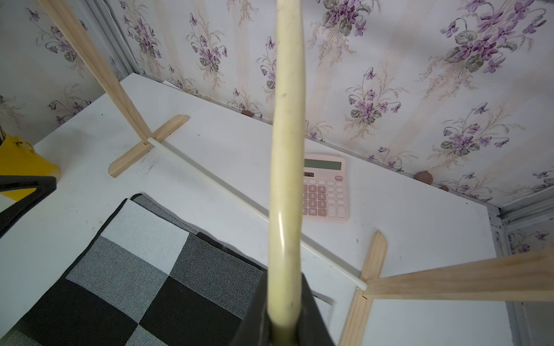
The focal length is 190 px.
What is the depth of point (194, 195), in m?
0.450
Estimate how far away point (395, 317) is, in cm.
35.5
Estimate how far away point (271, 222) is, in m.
0.066
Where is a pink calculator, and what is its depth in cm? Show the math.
Pixel: (326, 204)
Edge pixels: (325, 220), (328, 155)
Size in the image = sqrt((328 - 325)^2 + (220 - 155)^2) = 65 px
Actual size ≈ 14.7 cm
Depth = focal length * actual size / size in the image = 190 * 14.7 / 65 = 43.0 cm
